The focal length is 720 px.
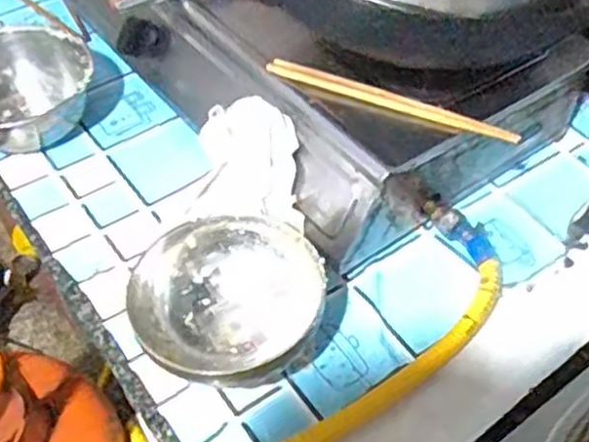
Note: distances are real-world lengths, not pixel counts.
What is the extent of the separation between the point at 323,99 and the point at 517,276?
0.786 feet

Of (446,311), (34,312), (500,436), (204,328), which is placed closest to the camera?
(500,436)

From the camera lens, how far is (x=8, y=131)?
76.1cm

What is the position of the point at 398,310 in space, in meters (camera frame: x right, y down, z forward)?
(0.097, 0.083, 0.666)

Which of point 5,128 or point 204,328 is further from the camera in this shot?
point 5,128

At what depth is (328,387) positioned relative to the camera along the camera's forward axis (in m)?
0.582

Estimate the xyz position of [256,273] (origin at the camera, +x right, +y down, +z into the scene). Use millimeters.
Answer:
(-31, 44, 616)

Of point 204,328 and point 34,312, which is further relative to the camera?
point 34,312

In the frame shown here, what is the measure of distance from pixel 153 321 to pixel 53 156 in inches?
11.91

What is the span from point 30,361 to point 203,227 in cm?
44.0

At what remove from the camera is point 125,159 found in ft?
2.561

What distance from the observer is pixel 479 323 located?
60.7cm

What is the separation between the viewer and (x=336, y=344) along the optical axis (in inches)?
24.03

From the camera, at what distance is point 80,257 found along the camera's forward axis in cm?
69.5

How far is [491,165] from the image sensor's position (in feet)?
2.316

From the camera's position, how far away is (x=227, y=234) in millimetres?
620

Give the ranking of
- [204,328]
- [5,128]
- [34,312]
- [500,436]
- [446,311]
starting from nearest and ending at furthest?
[500,436]
[204,328]
[446,311]
[5,128]
[34,312]

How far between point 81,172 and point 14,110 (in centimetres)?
12.7

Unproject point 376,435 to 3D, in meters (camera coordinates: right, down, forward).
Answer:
(0.063, 0.165, 0.550)

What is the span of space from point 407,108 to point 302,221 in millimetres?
137

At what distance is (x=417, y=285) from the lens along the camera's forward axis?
67.4 cm

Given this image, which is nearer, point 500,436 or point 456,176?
point 500,436

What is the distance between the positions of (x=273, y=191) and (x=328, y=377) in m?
0.173
